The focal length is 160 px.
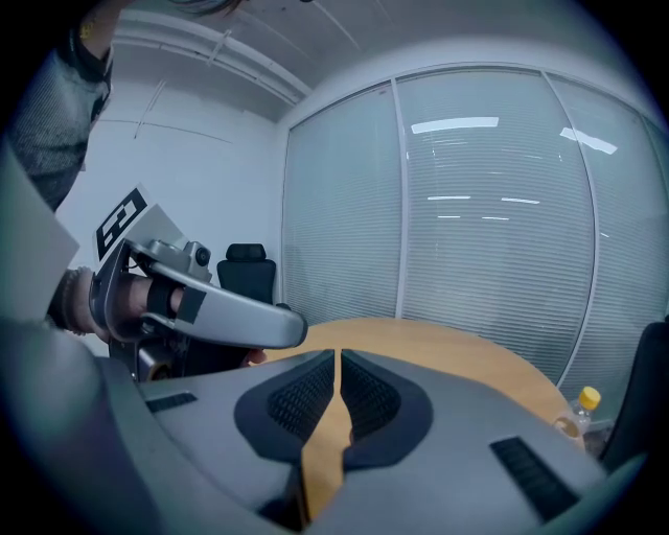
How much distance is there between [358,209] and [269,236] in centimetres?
96.3

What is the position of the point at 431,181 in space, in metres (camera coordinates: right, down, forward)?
(0.505, -0.481, 0.696)

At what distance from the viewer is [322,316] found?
3.978 ft

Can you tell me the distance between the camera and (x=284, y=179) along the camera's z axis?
132.9cm

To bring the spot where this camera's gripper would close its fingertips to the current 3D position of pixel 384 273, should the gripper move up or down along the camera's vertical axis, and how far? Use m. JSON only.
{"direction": "up", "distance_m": 0.043}

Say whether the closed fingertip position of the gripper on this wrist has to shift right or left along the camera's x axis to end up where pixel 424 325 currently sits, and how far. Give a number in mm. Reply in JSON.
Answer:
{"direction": "right", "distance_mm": 464}

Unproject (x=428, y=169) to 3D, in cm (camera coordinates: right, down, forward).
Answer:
(49.7, -55.3, 69.6)

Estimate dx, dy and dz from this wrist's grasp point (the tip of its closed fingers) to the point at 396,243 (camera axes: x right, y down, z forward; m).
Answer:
(0.347, -0.208, 0.740)

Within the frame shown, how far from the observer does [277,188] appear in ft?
4.49

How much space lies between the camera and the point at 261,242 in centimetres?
146.9

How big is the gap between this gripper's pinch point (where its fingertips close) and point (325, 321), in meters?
1.15

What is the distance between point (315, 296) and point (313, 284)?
93 millimetres

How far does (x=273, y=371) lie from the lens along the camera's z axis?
0.219 ft

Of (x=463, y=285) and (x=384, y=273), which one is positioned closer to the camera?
(x=463, y=285)

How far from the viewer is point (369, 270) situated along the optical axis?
955 mm

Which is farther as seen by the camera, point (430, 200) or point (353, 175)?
point (353, 175)

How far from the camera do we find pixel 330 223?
3.564ft

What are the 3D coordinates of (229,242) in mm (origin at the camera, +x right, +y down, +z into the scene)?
(-955, -257, 1241)

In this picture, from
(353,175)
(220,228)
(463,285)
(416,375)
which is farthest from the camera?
(220,228)

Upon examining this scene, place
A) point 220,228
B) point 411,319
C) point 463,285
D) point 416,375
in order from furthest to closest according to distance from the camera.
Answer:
point 220,228 > point 411,319 > point 463,285 > point 416,375

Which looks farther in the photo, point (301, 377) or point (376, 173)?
point (376, 173)

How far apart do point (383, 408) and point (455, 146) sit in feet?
3.56

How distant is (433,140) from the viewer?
0.64 metres

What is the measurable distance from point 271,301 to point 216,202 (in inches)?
39.64

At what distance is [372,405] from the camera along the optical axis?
0.06 metres

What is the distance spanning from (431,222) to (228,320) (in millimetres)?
903

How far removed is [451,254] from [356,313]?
0.67 metres
